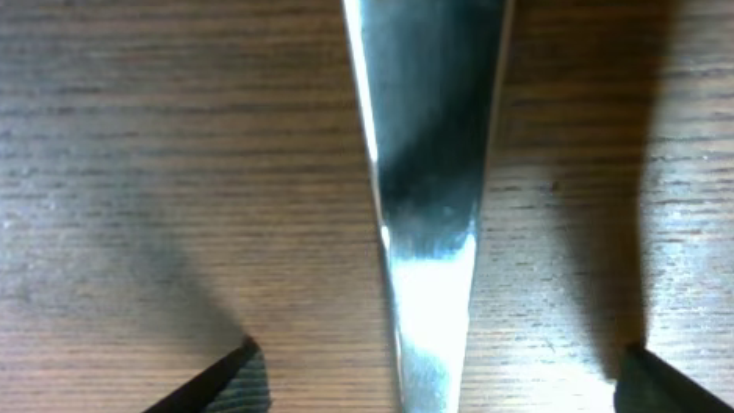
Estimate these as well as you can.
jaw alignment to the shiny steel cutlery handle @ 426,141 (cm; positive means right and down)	-0.1, -4.9
